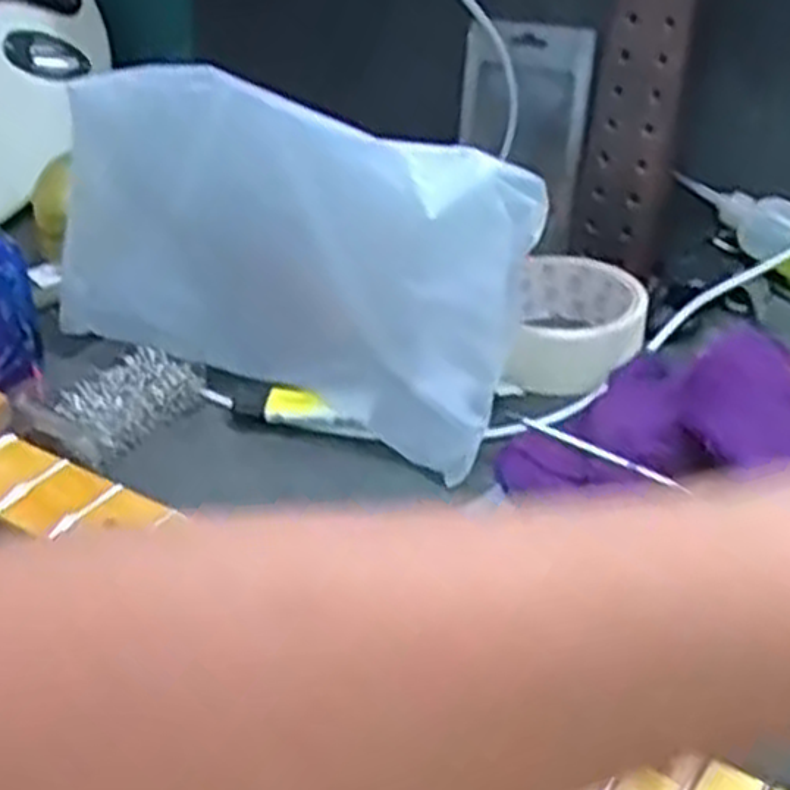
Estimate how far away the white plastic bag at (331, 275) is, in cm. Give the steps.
Endpoints: (70, 191), (516, 332)
True size: about 24.7 cm
Size in pixels = sqrt((516 - 70)^2 + (332 - 191)^2) = 468 px
Focal length: about 1110 px
Depth = focal length * true size / size in pixels = 1110 * 24.7 / 468 = 58.6 cm
